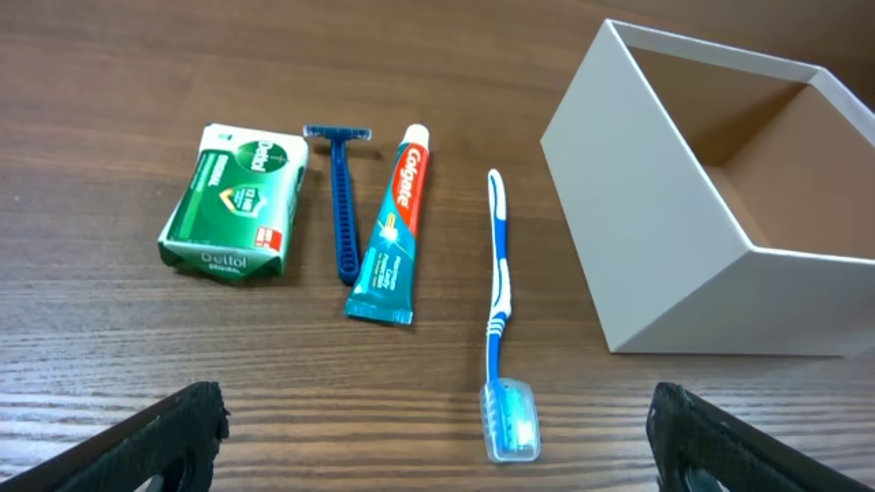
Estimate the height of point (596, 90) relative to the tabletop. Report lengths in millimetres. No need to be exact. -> 67 millimeters
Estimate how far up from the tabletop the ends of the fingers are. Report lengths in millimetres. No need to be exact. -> 116 millimeters
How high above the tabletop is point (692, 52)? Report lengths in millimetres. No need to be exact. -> 90 millimeters
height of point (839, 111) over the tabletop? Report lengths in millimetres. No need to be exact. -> 92 millimeters
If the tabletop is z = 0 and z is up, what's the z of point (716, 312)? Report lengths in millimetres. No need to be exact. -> 43 millimeters
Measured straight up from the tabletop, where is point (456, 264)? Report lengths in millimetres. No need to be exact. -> 0 millimeters
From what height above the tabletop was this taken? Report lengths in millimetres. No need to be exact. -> 209 millimeters
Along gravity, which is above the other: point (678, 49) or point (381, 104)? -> Point (678, 49)
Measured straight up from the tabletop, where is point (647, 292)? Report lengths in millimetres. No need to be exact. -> 34 millimeters
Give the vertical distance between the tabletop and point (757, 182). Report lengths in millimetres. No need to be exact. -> 21 millimeters
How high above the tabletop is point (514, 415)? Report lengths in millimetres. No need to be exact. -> 16 millimeters
